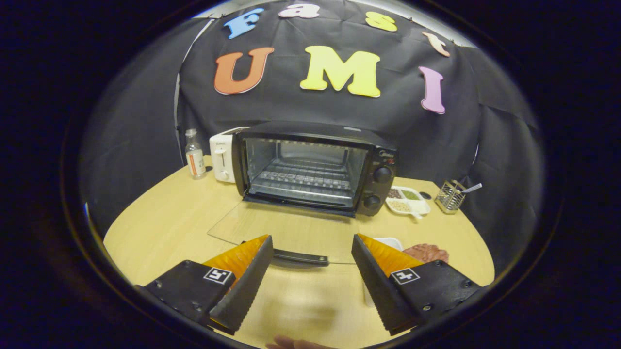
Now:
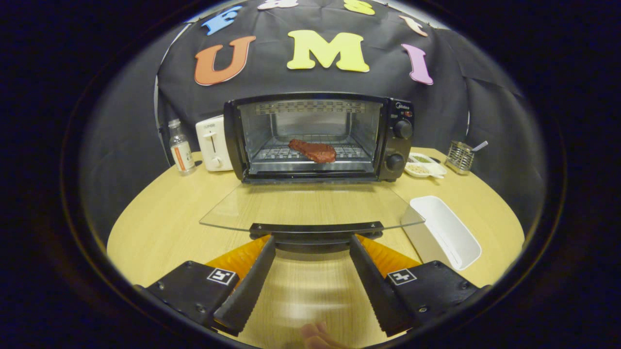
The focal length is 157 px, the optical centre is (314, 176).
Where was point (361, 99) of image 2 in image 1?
[349, 145]
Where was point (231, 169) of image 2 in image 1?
[235, 184]
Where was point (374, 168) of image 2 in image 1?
[353, 204]
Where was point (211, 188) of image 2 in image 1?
[216, 198]
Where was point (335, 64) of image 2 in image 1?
[346, 87]
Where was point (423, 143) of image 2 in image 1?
[422, 175]
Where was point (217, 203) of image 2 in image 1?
[219, 213]
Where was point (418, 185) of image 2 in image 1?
[394, 222]
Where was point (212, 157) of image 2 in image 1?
[220, 170]
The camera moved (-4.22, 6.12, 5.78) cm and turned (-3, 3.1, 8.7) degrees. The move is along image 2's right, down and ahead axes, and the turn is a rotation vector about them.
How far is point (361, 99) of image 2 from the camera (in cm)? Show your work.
Match in image 1: (349, 145)
Lens distortion: too large to triangulate
Depth ~ 22.5 cm
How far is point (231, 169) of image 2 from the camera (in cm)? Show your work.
Match in image 1: (235, 184)
Lens distortion: too large to triangulate
Depth ~ 38.1 cm
